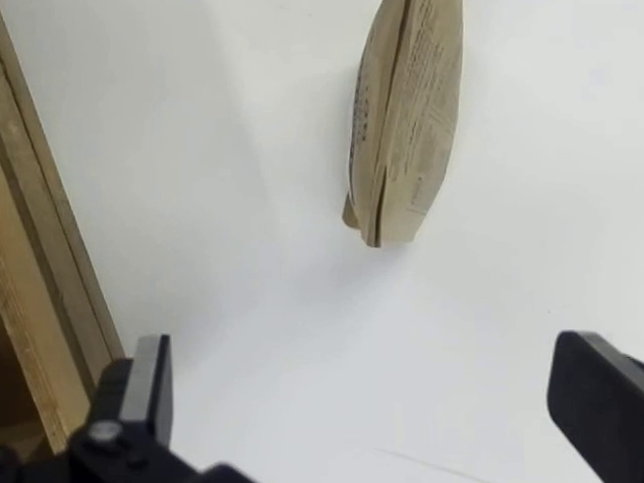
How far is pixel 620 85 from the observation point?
0.456 meters

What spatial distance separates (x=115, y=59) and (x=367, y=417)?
27.4 cm

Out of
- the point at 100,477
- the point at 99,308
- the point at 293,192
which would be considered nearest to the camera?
the point at 100,477

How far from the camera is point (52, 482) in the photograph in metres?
0.104

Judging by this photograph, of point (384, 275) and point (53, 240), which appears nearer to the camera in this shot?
point (53, 240)

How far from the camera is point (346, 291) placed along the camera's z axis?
0.443 meters

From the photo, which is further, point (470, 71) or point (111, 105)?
point (470, 71)

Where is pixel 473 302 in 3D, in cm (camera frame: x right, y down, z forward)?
(9.3, 3.9, 45.5)

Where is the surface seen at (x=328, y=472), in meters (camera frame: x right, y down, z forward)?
(0.003, 0.150, 0.451)

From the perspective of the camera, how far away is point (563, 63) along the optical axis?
1.474ft

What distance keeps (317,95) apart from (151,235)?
0.133m

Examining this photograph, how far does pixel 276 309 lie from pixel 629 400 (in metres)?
0.312

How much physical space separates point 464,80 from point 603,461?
32.8 centimetres

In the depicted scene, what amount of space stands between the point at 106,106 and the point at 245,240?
0.388 feet

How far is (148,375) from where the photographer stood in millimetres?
133

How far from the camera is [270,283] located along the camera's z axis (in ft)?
1.432

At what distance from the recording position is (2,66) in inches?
14.50

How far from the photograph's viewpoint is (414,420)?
456 mm

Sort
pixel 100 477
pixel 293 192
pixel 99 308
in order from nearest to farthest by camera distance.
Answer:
1. pixel 100 477
2. pixel 99 308
3. pixel 293 192

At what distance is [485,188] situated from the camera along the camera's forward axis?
450 millimetres

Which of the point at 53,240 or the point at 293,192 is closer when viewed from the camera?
the point at 53,240

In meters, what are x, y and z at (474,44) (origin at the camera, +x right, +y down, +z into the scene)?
(0.089, -0.118, 0.441)

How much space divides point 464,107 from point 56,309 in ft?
0.885
